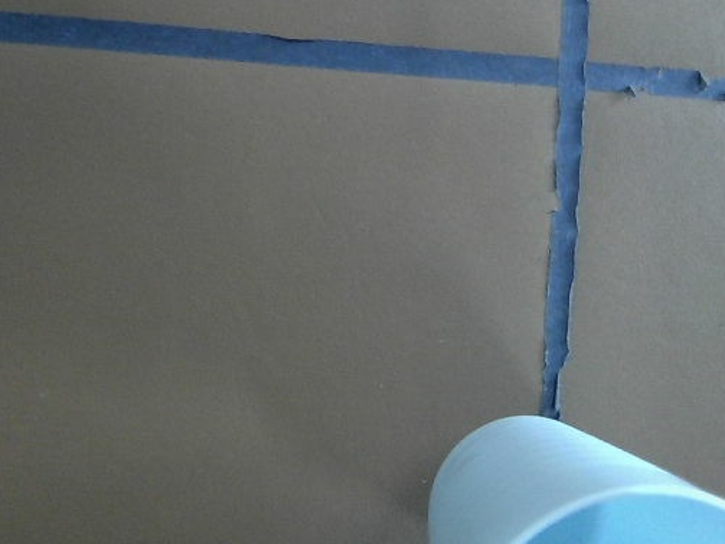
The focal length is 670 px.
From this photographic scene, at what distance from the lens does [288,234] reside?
0.221 meters

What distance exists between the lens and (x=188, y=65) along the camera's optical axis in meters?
0.217

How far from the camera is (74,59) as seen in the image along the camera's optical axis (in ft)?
0.703

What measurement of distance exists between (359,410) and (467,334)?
0.044 metres

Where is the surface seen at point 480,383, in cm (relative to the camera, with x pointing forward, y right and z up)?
(22.7, 4.0, -3.8)

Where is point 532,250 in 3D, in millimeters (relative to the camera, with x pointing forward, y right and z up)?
(227, 58, 7)

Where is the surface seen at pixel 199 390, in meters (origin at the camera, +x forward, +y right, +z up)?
(0.221, -0.052, -0.038)

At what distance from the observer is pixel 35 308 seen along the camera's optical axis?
0.217 meters

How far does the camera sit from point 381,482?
226 millimetres

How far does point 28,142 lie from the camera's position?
0.214m

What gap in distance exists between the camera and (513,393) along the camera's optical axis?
228 mm

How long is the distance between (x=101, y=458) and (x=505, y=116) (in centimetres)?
17.3

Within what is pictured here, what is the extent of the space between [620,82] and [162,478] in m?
0.202

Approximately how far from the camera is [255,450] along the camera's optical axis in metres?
0.223

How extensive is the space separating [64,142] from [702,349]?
0.739 ft

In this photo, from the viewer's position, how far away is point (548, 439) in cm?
21.3
